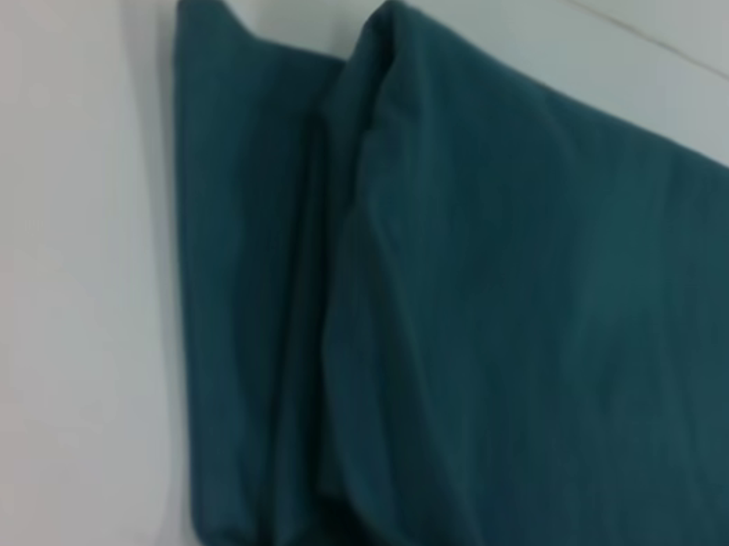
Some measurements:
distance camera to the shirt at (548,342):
280 millimetres
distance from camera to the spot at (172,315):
216 millimetres
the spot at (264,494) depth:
205 millimetres
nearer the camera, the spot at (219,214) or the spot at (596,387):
The spot at (219,214)
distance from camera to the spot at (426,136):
253 millimetres
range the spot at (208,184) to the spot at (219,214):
9 millimetres
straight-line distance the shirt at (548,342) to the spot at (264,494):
118 millimetres
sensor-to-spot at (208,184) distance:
230 millimetres
